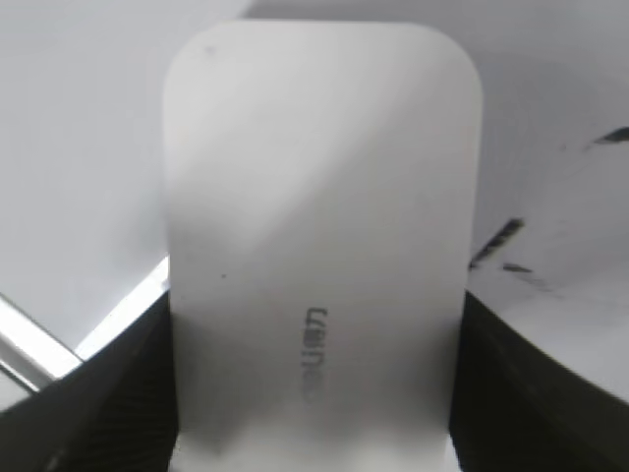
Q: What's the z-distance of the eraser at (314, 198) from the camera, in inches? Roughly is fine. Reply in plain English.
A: The depth of the eraser at (314, 198) is 4 in.
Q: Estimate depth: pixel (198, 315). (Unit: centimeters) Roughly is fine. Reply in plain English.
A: From where the picture was taken, pixel (198, 315) is about 10 cm away.
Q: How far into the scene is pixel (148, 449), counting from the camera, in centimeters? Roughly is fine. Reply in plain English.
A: The z-distance from the camera to pixel (148, 449) is 9 cm.
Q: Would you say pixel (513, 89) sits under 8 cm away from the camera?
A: no
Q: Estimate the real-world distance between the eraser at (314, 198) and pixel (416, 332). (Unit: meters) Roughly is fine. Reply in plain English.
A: Between the eraser at (314, 198) and pixel (416, 332), the distance is 0.03 m.
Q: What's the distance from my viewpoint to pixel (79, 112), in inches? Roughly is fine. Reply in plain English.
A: Pixel (79, 112) appears at a camera distance of 5 in.
